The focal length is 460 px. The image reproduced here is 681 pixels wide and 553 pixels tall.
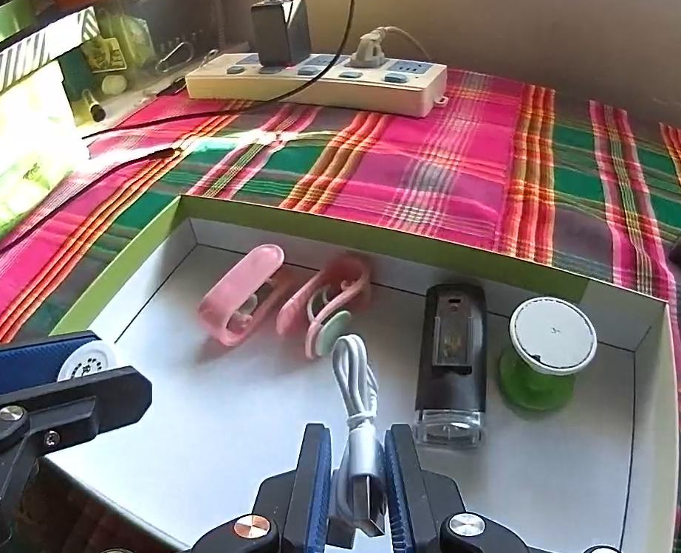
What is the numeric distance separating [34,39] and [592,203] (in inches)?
19.93

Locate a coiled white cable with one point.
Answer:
(356, 405)

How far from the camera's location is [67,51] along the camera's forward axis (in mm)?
380

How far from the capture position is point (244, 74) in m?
0.40

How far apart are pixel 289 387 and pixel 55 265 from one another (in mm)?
195

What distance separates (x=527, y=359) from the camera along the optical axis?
14.5 centimetres

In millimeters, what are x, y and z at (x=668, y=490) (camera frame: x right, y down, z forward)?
(103, 64, 102)

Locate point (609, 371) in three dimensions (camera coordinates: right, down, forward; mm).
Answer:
(116, 39, 169)

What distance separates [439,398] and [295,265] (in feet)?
0.35

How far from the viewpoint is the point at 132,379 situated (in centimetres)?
12.3

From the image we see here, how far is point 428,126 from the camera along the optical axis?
339 mm

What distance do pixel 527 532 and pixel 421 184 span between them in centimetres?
20.3

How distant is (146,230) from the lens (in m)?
0.21

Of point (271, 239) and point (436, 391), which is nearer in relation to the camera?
point (436, 391)

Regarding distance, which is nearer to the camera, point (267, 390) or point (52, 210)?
point (267, 390)

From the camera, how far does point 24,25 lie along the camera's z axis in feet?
1.27

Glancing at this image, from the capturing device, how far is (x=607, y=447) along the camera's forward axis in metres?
0.14

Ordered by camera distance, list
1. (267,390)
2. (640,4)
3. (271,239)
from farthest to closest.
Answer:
(640,4) → (271,239) → (267,390)

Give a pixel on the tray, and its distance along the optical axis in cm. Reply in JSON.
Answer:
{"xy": [648, 420], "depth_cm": 13.8}
